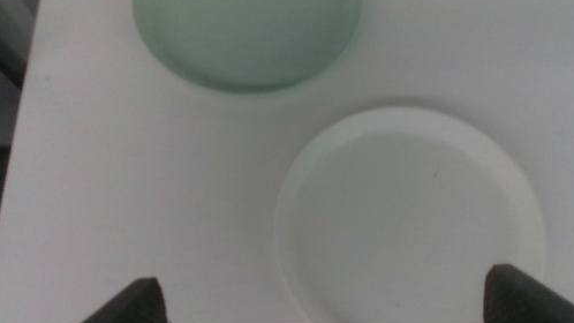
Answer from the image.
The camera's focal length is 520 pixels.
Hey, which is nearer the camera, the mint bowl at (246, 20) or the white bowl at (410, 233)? The white bowl
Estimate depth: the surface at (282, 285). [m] 0.370 m
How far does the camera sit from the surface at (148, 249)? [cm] 38.3 cm
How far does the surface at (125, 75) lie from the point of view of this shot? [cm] 43.7 cm
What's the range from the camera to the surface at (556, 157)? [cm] 39.9 cm
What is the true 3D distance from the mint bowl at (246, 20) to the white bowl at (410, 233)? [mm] 226 mm
